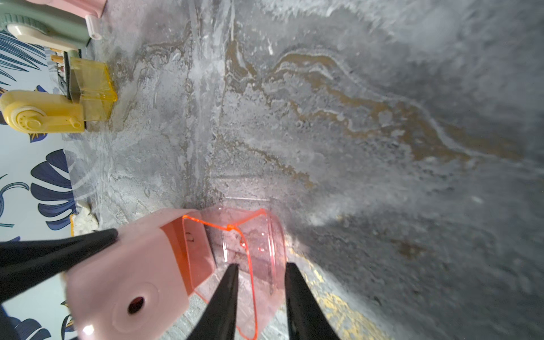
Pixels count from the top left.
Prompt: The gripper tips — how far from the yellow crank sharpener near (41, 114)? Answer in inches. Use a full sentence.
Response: The yellow crank sharpener near (41, 114) sits 15.4 in from the gripper's fingertips.

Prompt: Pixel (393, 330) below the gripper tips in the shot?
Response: Yes.

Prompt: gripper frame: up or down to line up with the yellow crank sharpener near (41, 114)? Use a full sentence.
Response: In the gripper's frame, the vertical direction toward the yellow crank sharpener near (41, 114) is up.

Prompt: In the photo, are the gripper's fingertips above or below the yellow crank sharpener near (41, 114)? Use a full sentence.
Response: The gripper's fingertips appear below the yellow crank sharpener near (41, 114) in the photo.

